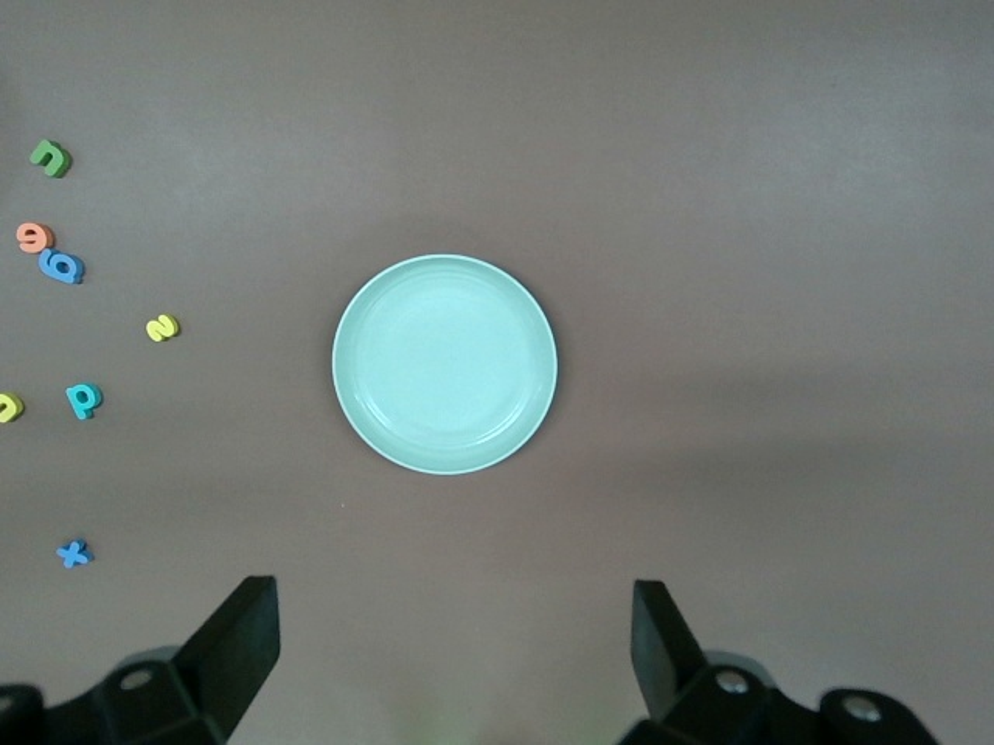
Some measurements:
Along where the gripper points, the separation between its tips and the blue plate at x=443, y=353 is 39.3 centimeters.
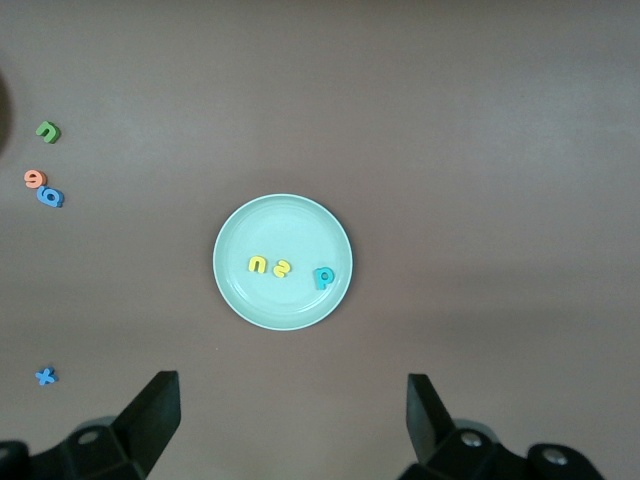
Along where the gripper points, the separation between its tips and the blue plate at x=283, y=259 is 40.9 centimeters.
